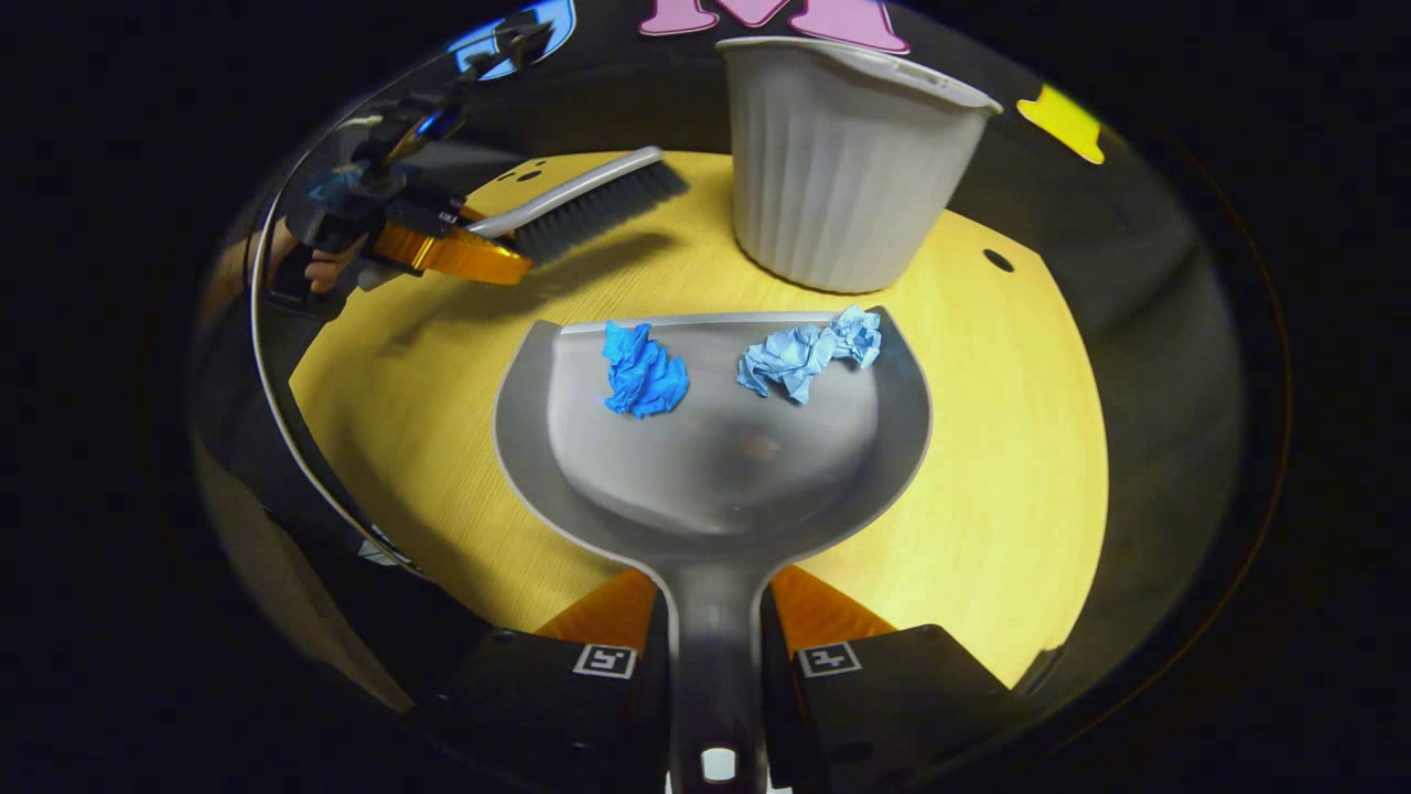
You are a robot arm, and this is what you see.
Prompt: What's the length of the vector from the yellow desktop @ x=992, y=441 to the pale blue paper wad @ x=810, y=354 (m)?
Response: 0.157 m.

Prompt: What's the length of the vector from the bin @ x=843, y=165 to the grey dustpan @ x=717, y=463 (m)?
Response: 0.200 m.

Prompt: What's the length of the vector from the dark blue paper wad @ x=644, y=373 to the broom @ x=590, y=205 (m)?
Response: 0.137 m.

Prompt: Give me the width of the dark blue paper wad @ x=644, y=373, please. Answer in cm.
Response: 4.4 cm.

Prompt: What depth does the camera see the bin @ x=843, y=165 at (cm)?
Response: 14.0 cm.

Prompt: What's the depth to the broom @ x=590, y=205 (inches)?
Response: 7.4 in.

